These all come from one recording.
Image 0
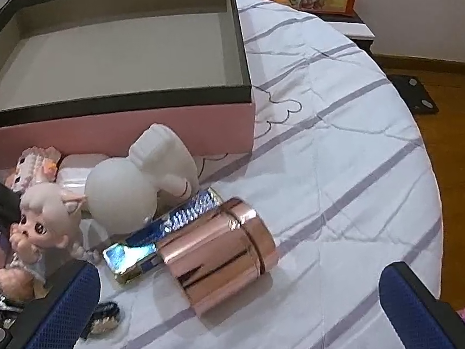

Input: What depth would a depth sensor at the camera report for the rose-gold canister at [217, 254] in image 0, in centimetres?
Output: Judging by eye, the rose-gold canister at [217, 254] in image 0 is 16 centimetres from the camera.
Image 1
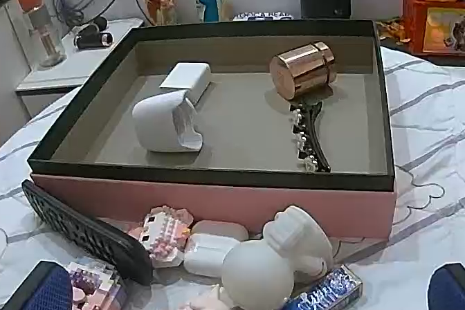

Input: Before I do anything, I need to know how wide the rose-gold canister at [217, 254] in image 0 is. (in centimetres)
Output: The rose-gold canister at [217, 254] in image 0 is roughly 5 centimetres across.
